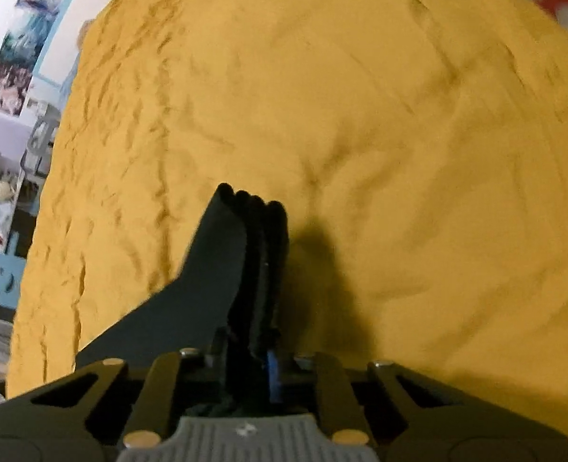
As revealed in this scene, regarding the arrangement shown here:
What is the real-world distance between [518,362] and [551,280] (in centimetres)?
3.4

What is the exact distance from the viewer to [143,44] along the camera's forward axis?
0.92m

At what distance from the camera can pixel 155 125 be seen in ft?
1.64

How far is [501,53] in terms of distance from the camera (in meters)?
0.16

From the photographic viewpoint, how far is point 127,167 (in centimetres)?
54.7

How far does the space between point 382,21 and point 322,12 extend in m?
0.07

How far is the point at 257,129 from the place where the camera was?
273 mm

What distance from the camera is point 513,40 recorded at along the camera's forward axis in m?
0.16

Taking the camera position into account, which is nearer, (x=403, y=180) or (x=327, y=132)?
(x=403, y=180)

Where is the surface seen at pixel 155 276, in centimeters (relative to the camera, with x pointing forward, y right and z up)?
(32.9, -12.6, -4.3)

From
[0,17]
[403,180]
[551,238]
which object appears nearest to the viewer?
[551,238]

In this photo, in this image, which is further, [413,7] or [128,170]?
[128,170]

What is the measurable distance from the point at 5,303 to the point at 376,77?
257.7 centimetres

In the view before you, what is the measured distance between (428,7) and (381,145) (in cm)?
12.5

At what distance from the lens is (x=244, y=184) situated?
261mm

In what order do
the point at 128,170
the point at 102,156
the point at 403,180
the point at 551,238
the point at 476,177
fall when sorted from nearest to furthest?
the point at 551,238, the point at 476,177, the point at 403,180, the point at 128,170, the point at 102,156

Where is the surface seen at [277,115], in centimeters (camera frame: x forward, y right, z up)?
(25.9, -0.4, 8.8)

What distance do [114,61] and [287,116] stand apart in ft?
3.86

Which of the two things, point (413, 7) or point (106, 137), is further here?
point (106, 137)

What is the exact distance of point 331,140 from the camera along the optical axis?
209 mm

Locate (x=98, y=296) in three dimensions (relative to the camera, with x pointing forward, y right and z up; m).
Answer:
(0.458, -0.268, -0.094)

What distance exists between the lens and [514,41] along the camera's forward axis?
0.16 meters

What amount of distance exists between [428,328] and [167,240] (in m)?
0.26
